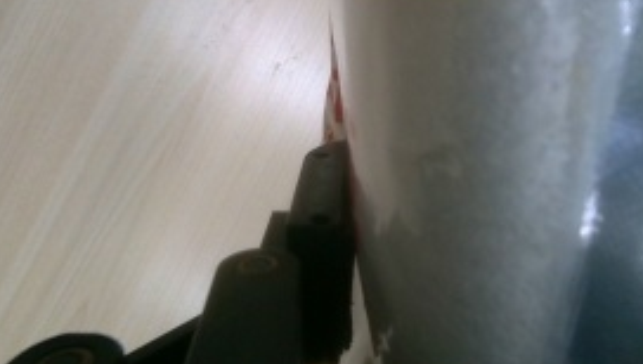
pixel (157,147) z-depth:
30.0 cm.
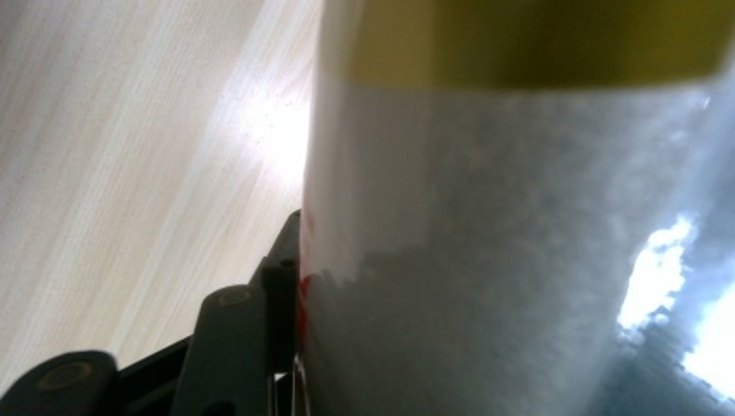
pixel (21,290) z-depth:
16.6 cm.
